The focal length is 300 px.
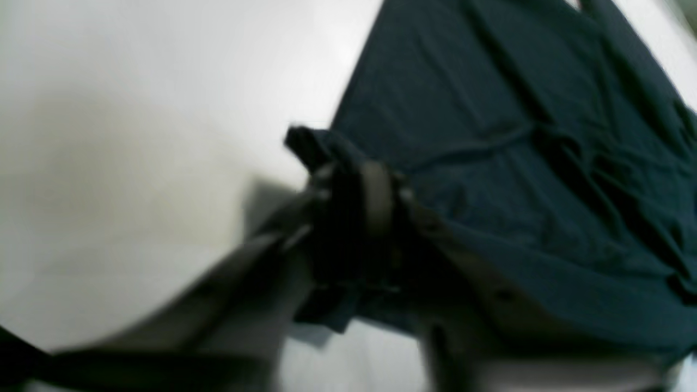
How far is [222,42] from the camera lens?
0.182 m

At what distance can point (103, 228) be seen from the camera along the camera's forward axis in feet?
0.486

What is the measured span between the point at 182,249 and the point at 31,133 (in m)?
0.091

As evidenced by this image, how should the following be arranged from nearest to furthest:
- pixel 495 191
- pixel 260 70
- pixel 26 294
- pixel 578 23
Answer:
pixel 26 294 < pixel 260 70 < pixel 495 191 < pixel 578 23

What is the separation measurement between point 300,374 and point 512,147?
237mm

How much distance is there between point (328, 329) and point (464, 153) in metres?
0.162

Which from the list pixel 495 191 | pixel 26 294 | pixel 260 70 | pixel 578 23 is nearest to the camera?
pixel 26 294

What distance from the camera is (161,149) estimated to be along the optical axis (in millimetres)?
162

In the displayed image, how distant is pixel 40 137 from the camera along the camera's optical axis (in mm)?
145

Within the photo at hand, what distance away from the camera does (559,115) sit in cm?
28.1

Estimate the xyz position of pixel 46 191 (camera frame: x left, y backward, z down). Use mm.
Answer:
(151, -142, -4)

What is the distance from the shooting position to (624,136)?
1.040 feet

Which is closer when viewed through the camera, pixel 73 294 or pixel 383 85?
pixel 73 294

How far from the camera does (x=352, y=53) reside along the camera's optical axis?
0.212m

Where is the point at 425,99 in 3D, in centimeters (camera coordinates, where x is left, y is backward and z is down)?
(-5.5, -22.9, -7.7)

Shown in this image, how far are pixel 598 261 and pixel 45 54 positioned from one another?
422 millimetres

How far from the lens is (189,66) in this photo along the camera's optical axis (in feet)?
0.570

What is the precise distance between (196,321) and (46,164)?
15.8 centimetres

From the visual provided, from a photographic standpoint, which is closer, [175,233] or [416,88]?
[175,233]

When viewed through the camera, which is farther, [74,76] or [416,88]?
[416,88]

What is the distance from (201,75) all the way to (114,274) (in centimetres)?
11.8

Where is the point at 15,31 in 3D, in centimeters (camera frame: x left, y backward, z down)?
(17.4, -14.7, -8.6)

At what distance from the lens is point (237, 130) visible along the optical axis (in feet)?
0.582
